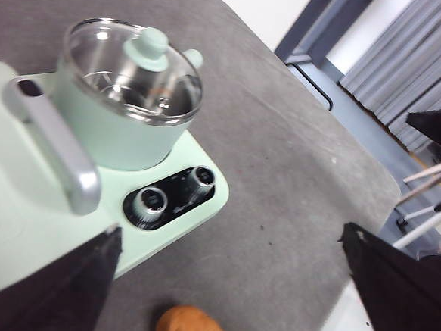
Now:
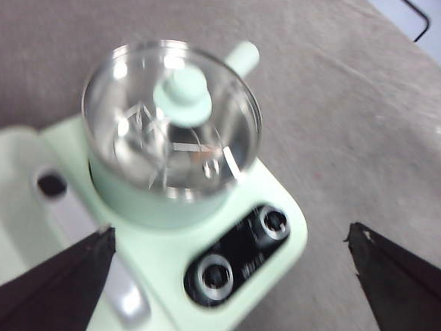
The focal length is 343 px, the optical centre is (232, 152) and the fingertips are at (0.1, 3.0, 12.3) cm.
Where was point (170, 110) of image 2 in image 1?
[136, 57]
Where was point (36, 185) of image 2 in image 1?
[17, 85]
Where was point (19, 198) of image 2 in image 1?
out of view
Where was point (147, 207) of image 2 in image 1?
[106, 126]
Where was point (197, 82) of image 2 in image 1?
[161, 41]
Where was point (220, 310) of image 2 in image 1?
[152, 231]
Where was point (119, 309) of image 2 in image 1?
[76, 180]
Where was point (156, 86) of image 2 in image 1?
[127, 41]
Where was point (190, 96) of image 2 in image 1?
[155, 46]
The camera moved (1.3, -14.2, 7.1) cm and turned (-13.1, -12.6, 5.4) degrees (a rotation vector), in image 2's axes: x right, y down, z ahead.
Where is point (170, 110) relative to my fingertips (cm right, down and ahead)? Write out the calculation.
Same point in image 1: (136, 57)
Lens distortion: small
Without the rotation = (136, 57) rotated by (13.1, 12.6, -5.4) degrees = (196, -22)
Parallax in y = -22 − 110 = -132 px
Pixels from centre = -22 − 152 = -174 px
Depth = (focal length × move down − pixels from centre × move ahead) ÷ parallax = (343 × (-14.2) − (-174) × 7.1) ÷ (-132) = (-4870.6 − (-1235.4)) ÷ (-132) = -3635.2 ÷ (-132) = 27.5 cm
Right of the camera = (x − centre x) × depth ÷ focal length = (170 − 232) × 27.5 ÷ 343 = -5.0 cm
Down from the camera = (y − centre y) × depth ÷ focal length = (110 − 152) × 27.5 ÷ 343 = -3.4 cm
Offset = (right, down, depth) − fingertips = (-5.0, -3.4, 27.5) − (0.1, 3.0, 12.3) = (-5.1, -6.4, 15.2) cm
If I closed now, would that point be between the fingertips? no
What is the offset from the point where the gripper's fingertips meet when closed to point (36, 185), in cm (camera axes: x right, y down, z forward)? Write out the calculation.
Same point in image 1: (17, 85)
Lens distortion: small
Without the rotation = (17, 85) rotated by (13.1, 12.6, -5.4) degrees = (93, 27)
Parallax in y = 27 − 185 = -158 px
Pixels from centre = 27 − 152 = -125 px
Depth = (focal length × move down − pixels from centre × move ahead) ÷ parallax = (343 × (-14.2) − (-125) × 7.1) ÷ (-158) = (-4870.6 − (-887.5)) ÷ (-158) = -3983.1 ÷ (-158) = 25.2 cm
Right of the camera = (x − centre x) × depth ÷ focal length = (36 − 232) × 25.2 ÷ 343 = -14.4 cm
Down from the camera = (y − centre y) × depth ÷ focal length = (185 − 152) × 25.2 ÷ 343 = 2.4 cm
Offset = (right, down, depth) − fingertips = (-14.4, 2.4, 25.2) − (0.1, 3.0, 12.3) = (-14.5, -0.6, 12.9) cm
If I closed now, would that point be between the fingertips? no
